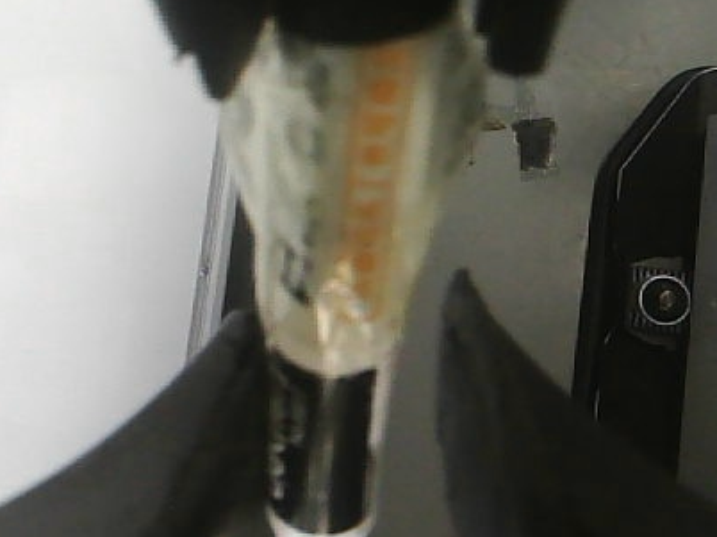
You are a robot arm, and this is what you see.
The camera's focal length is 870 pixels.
Query: The small round lens at 664,302 or the spot at 494,200, farther from camera?
Result: The spot at 494,200
Query: For my depth test, please say which of the spot at 646,222 and the spot at 239,511 is the farther object.
Result: The spot at 646,222
Query: Camera distance of the spot at 628,359?
Result: 90.2cm
Query: Please report the distance between the lens and the spot at 298,359.
Result: 9.9cm
Query: What's the camera depth reading for the spot at 514,50?
Result: 7.0cm
Query: how far away is the spot at 414,179 from the camera in this shot
Result: 8.3cm
